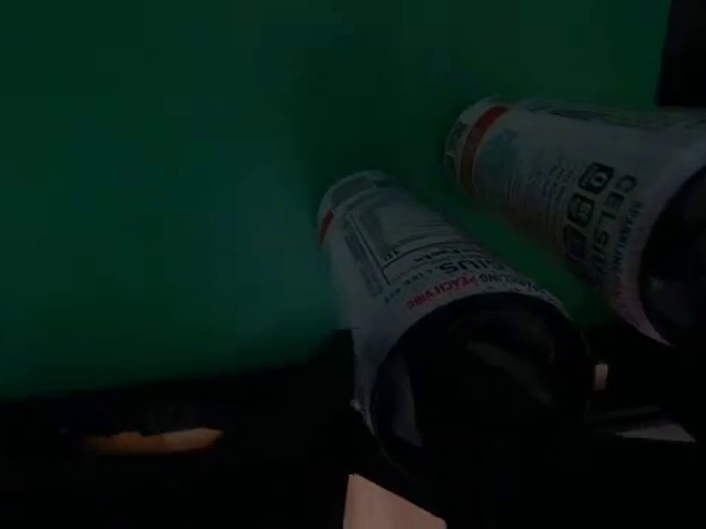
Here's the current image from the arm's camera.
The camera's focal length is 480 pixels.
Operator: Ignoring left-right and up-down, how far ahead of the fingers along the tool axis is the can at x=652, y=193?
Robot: 0.7 cm
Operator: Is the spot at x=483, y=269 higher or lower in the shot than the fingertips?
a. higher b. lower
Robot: a.
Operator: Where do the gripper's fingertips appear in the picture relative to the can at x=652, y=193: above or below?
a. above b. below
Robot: b.
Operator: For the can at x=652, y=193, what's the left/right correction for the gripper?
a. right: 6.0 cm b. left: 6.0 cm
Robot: a.
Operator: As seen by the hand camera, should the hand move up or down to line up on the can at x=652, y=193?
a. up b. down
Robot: a.
